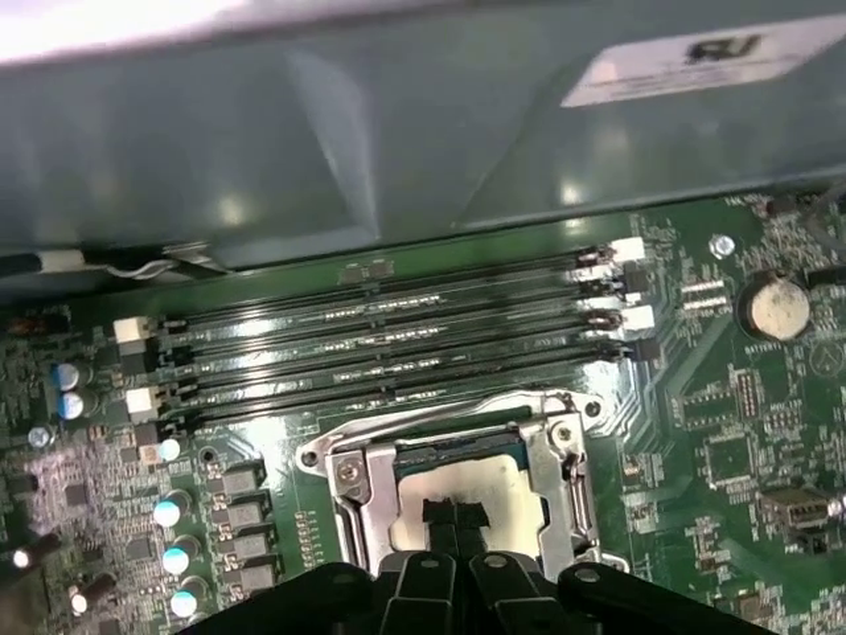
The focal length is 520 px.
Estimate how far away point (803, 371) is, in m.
0.180
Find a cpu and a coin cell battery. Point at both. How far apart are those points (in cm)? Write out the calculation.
Cpu: at (484, 490), depth ≈ 16.8 cm
Coin cell battery: at (772, 303), depth ≈ 17.2 cm
Gap in the image plane ≈ 11.4 cm
Depth gap = 17.2 - 16.8 = 0.4 cm
Straight-line distance = sqrt(gap in the image plane^2 + depth gap^2) = sqrt(11.4^2 + 0.4^2) = 11.4 cm
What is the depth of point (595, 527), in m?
0.172
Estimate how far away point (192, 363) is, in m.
0.165
